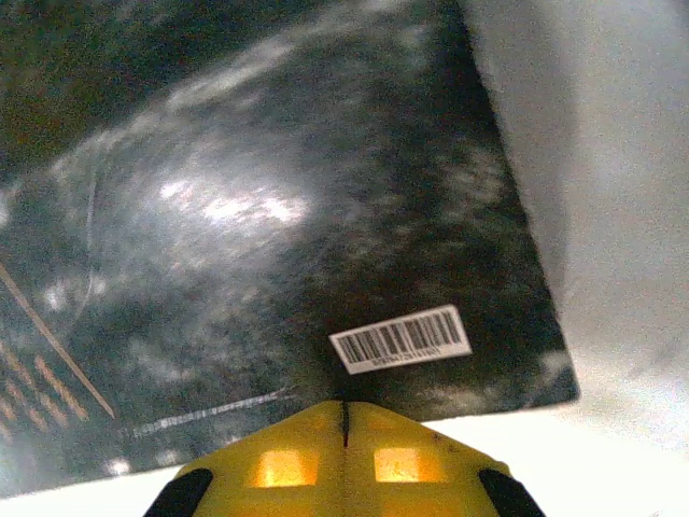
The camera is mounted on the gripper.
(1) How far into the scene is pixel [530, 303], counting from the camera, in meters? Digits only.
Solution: 0.084
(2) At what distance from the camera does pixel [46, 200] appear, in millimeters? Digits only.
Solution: 103
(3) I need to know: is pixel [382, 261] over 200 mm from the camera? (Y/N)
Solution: N.
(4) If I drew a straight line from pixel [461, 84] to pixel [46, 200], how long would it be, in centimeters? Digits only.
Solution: 9.9
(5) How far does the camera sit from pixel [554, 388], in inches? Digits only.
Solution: 3.6
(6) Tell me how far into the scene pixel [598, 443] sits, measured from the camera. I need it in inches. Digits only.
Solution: 3.8
